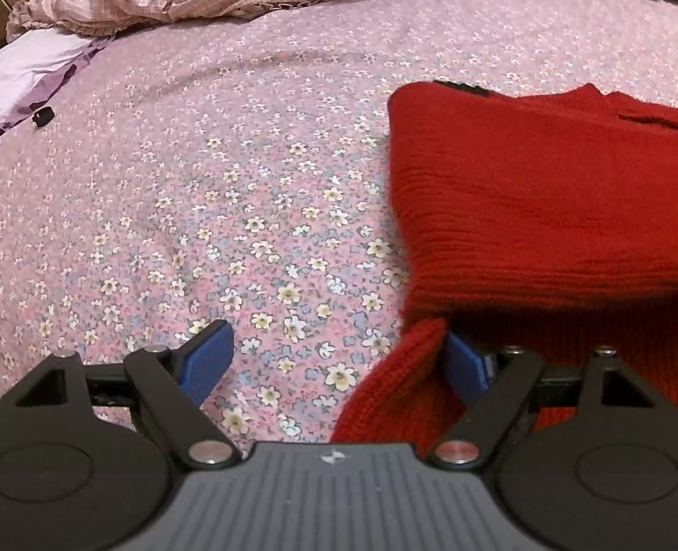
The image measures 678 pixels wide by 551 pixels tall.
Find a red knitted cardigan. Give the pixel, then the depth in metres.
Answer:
[587, 215], 0.139 metres

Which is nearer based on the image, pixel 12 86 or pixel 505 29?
pixel 505 29

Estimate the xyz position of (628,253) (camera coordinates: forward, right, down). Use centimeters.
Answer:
(11.7, 9.8, -0.5)

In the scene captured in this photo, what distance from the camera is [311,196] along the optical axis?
0.23 m

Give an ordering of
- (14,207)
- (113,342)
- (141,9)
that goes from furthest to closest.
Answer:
(141,9) → (14,207) → (113,342)

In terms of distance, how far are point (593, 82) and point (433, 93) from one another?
19.8 cm

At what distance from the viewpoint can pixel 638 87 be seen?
10.61 inches

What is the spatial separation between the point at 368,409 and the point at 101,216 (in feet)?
0.76

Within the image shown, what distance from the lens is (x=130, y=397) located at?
0.289 feet

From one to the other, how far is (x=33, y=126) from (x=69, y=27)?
0.42 meters

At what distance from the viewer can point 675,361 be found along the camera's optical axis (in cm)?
11.9

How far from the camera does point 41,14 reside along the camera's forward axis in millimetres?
635

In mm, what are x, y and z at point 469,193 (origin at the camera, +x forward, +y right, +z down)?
(155, 51, -31)

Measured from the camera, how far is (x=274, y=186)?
0.24 m

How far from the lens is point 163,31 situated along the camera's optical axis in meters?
0.56

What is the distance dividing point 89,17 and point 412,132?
0.78m

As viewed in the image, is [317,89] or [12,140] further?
[12,140]

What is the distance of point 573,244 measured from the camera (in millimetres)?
128

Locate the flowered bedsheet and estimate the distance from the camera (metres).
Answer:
(224,171), 0.261 metres
